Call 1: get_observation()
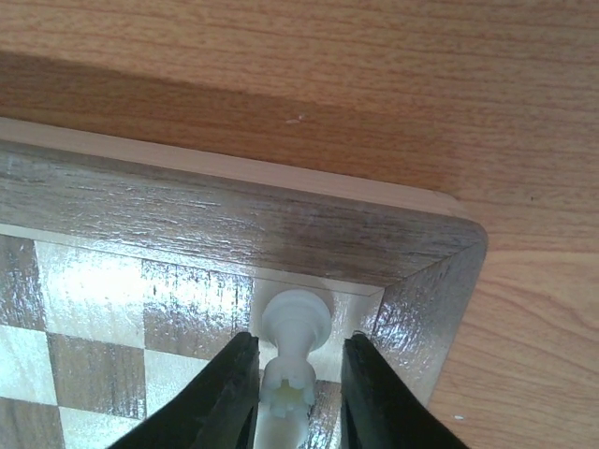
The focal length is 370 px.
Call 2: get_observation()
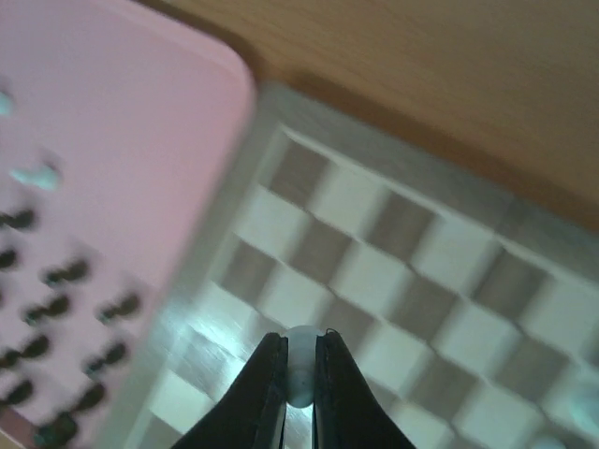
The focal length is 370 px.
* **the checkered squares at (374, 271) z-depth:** 0.189 m
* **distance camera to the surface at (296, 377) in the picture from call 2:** 0.088 m
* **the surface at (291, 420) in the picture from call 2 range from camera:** 0.202 m
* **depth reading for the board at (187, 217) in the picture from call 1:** 0.089 m
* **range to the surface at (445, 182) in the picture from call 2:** 0.179 m
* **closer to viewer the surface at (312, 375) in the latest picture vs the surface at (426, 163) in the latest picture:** the surface at (312, 375) in the latest picture
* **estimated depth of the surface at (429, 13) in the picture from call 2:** 0.200 m
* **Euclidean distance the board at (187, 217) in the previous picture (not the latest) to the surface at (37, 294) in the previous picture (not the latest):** 0.053 m
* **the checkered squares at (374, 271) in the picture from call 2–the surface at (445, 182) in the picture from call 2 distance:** 0.056 m
